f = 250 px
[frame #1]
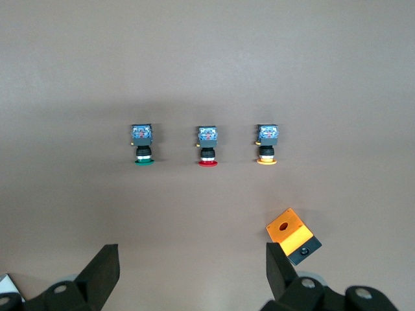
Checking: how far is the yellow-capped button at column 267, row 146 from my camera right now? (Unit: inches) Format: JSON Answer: {"estimate_in": 19.4}
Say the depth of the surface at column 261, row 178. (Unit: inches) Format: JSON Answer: {"estimate_in": 20.9}
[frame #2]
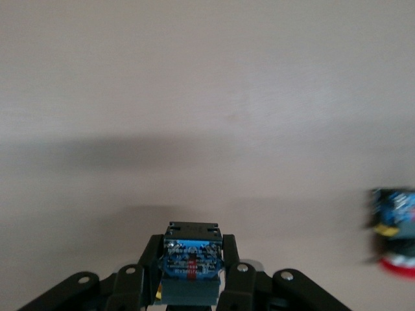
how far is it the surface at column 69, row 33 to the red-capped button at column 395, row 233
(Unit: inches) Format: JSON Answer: {"estimate_in": 12.9}
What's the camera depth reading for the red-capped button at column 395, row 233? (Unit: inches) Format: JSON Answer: {"estimate_in": 8.4}
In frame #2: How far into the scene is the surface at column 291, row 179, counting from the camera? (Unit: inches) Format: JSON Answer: {"estimate_in": 9.2}
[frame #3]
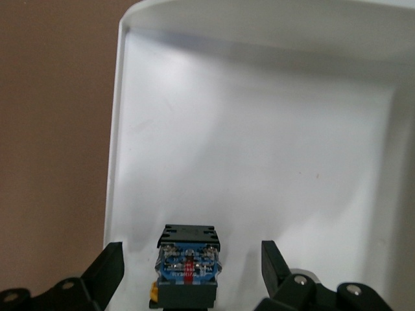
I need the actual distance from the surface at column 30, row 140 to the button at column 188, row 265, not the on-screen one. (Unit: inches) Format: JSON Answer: {"estimate_in": 7.3}
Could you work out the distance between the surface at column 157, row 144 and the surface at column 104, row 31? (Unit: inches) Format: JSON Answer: {"estimate_in": 5.3}
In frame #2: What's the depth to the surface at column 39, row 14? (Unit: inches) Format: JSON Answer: {"estimate_in": 8.2}
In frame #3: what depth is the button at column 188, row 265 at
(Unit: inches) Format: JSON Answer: {"estimate_in": 5.4}
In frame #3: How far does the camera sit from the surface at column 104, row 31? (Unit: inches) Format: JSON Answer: {"estimate_in": 8.7}
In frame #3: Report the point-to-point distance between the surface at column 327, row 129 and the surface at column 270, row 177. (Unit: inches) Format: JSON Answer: {"estimate_in": 2.0}
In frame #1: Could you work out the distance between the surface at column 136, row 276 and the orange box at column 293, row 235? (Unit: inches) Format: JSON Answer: {"estimate_in": 14.5}
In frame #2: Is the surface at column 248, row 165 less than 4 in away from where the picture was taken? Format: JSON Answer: {"estimate": false}
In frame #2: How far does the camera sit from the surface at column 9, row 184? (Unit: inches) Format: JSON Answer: {"estimate_in": 8.7}
